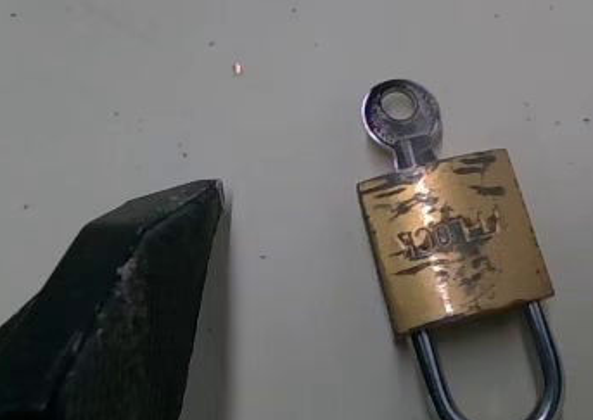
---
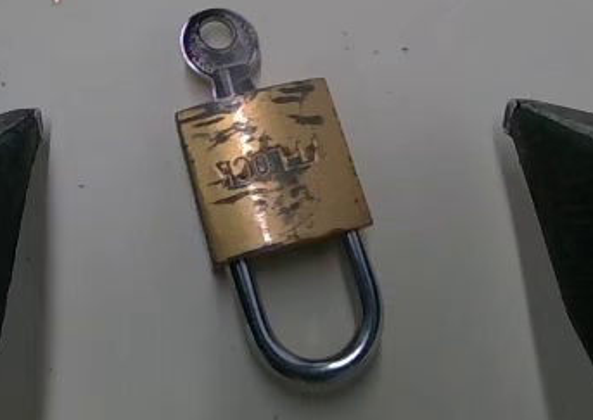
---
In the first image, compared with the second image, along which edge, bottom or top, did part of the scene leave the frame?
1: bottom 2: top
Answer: 1
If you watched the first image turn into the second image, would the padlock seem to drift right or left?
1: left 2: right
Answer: 1
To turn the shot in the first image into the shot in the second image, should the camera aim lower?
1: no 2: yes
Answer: 2
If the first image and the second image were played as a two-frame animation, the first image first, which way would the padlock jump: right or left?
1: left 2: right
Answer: 1
